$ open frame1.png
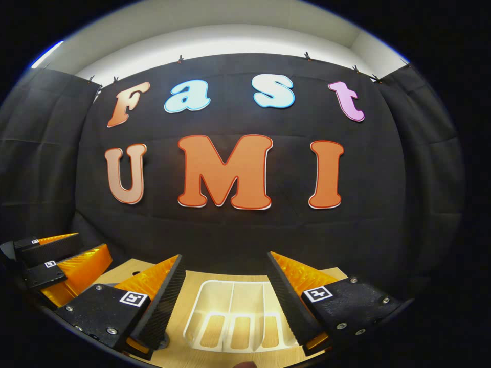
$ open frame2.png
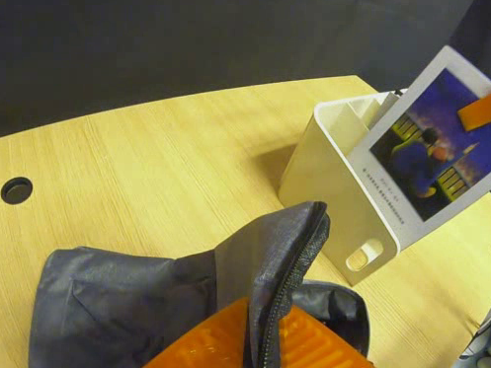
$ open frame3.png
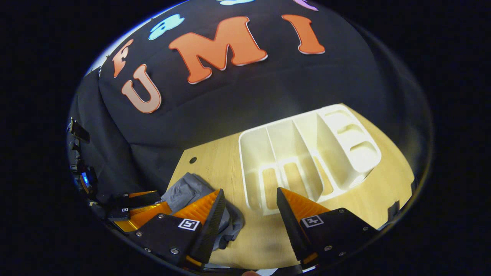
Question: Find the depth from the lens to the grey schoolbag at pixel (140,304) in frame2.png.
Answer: The grey schoolbag at pixel (140,304) in frame2.png sits about 0.349 metres away.

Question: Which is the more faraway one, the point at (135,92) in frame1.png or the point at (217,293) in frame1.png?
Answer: I'd go with the point at (135,92) in frame1.png.

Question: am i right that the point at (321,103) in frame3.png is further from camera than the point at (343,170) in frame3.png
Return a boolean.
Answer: True

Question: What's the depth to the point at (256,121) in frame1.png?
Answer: I'd estimate 0.598 metres.

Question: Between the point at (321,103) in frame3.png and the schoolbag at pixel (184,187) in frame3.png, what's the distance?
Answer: approx 0.828 metres

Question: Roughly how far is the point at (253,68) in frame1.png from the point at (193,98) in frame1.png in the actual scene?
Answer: Somewhere around 0.341 metres.

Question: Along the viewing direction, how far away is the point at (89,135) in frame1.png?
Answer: Estimated at 0.585 metres.

